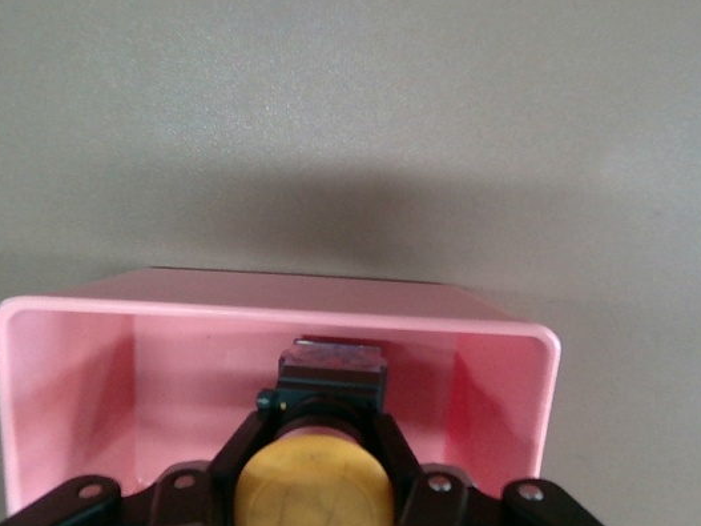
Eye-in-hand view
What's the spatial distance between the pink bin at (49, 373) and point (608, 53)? Best guess: 8.5 inches.
